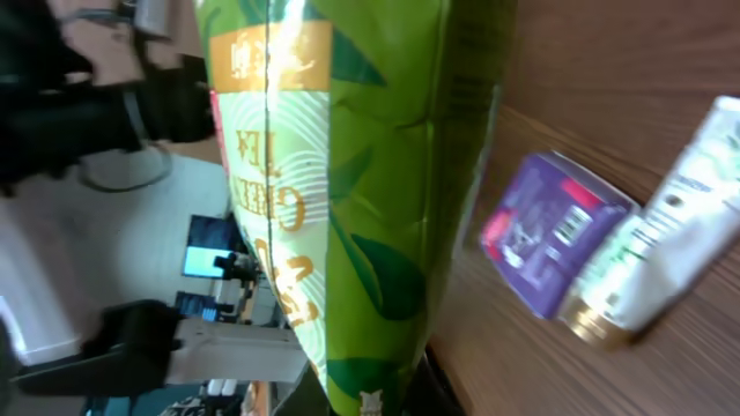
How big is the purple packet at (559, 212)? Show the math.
Real size ≈ 13.1 cm
Edges: (506, 279), (591, 172)
Size in the image = √((591 - 506)² + (279 - 172)²) = 137 px
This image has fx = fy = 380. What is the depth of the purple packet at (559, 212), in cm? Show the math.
Distance = focal length · real size / size in the image = 380 · 13.1 / 137 = 36.3 cm
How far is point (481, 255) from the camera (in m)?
0.52
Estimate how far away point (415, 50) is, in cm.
5.9
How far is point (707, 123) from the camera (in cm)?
28.9
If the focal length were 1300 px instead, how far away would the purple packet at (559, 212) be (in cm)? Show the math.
Distance = focal length · real size / size in the image = 1300 · 13.1 / 137 = 124.3 cm
